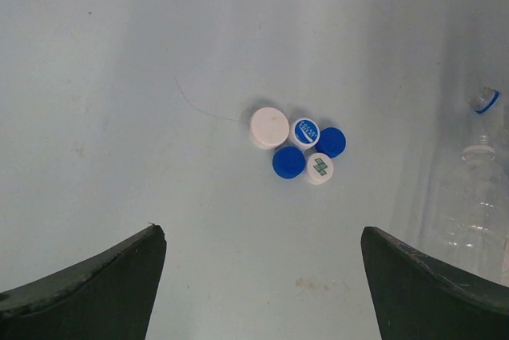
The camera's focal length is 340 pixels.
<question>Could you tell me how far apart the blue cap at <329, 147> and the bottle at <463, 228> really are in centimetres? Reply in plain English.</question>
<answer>approx 18.8 centimeters</answer>
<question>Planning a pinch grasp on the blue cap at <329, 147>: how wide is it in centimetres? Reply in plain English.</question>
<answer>2.9 centimeters or so.</answer>
